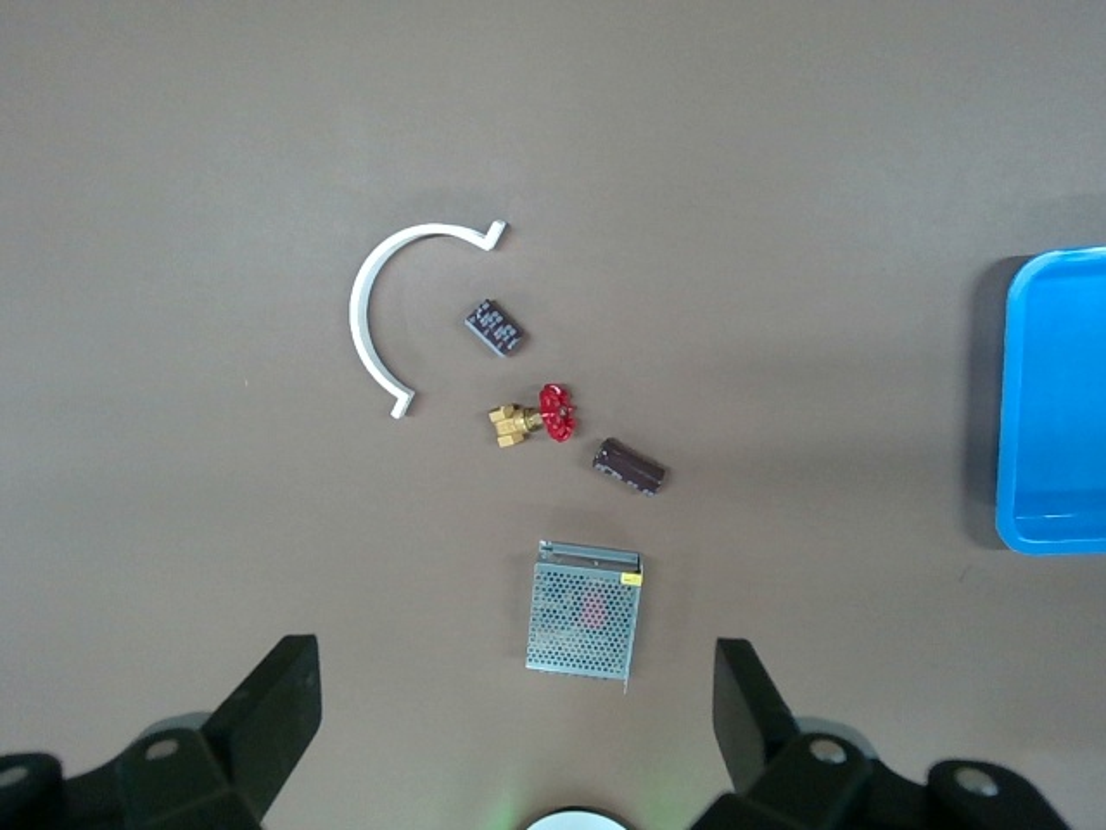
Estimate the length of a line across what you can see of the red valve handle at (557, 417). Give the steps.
Physical size: about 4.7 cm
Edges: (557, 386), (557, 440)
Size in the image = 440 - 386 = 54 px
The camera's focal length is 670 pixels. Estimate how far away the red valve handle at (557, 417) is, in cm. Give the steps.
Depth = focal length * physical size / size in the image = 670 * 4.7 / 54 = 58.3 cm
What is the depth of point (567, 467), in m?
0.64
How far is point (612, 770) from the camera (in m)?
0.70
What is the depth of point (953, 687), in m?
0.65
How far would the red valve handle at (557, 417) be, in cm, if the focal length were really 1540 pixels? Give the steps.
Depth = focal length * physical size / size in the image = 1540 * 4.7 / 54 = 134.0 cm
